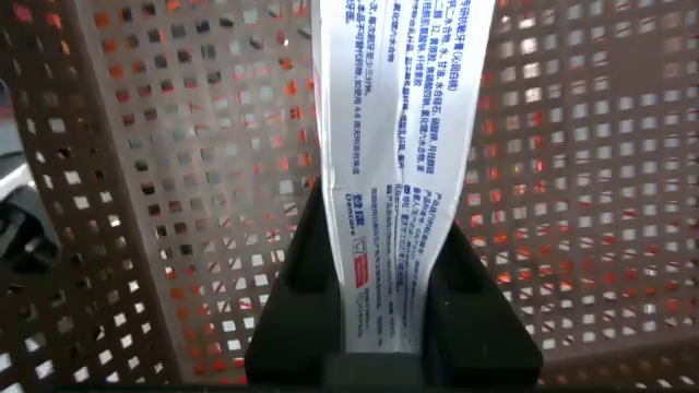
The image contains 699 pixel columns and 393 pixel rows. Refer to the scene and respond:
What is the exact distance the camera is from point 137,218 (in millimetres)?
180

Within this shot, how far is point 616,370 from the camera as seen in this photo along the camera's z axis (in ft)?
0.64
